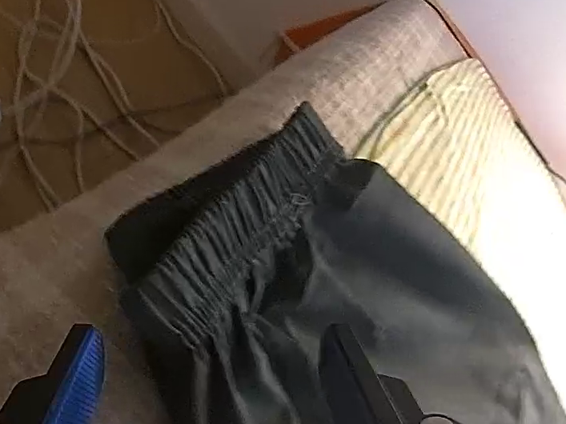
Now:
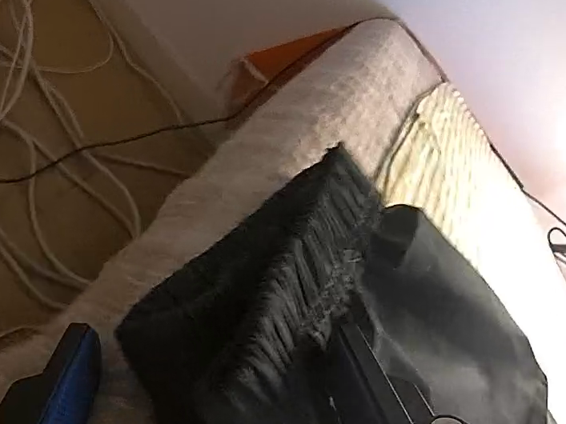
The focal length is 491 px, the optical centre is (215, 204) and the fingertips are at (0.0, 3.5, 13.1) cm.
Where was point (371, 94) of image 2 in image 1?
[377, 64]
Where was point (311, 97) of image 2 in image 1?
[315, 64]
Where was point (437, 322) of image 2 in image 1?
[400, 271]
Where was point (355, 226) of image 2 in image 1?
[306, 173]
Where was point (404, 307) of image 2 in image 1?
[362, 254]
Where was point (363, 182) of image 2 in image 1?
[322, 135]
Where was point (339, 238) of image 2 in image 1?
[289, 181]
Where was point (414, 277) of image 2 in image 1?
[367, 225]
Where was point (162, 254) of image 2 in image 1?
[160, 174]
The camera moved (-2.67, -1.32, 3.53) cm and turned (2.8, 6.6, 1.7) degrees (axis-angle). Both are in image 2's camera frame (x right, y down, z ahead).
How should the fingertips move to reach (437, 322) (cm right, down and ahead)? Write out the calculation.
Match in image 1: (400, 271)
Lens distortion: too large to triangulate
Depth by eye ≈ 15.5 cm
Right of the camera ≈ 7.7 cm
Down from the camera ≈ 4.1 cm
From the fingertips = (right, down, depth) − fingertips = (7.7, 4.1, 15.5) − (0.0, 3.5, 13.1) = (7.7, 0.6, 2.4) cm
Would the fingertips close on that exact spot? no
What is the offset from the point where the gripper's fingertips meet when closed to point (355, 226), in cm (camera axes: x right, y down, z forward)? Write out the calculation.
Match in image 1: (306, 173)
Lens distortion: small
Corrected for the turn = (306, 173) rotated by (-2.8, -6.6, -1.7) degrees = (248, 196)
Shift in x = 248 − 355 = -107 px
Pixels from centre = 248 − 215 = 33 px
Depth = (focal length × move right − pixels from centre × move ahead) ÷ shift = (491 × (-2.67) − 33 × 3.53) ÷ (-107) = (-1310.97 − 116.49) ÷ (-107) = -1427.46 ÷ (-107) = 13.3 cm
Right of the camera = (x − centre x) × depth ÷ focal length = (355 − 215) × 13.3 ÷ 491 = 3.8 cm
Down from the camera = (y − centre y) × depth ÷ focal length = (226 − 204) × 13.3 ÷ 491 = 0.6 cm
From the fingertips = (right, down, depth) − fingertips = (3.8, 0.6, 13.3) − (0.0, 3.5, 13.1) = (3.8, -2.9, 0.2) cm
Would the fingertips close on that exact spot? no
